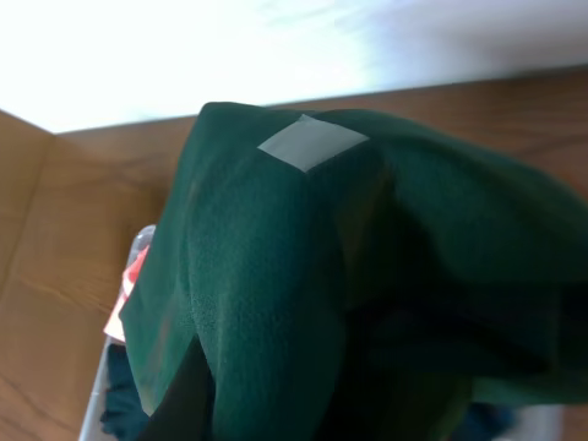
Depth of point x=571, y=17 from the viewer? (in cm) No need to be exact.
33
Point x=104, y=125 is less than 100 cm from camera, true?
yes
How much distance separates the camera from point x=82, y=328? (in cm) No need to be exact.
66
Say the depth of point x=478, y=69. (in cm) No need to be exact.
41
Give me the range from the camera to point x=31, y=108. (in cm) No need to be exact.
76
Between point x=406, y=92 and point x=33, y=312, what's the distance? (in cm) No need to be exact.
79
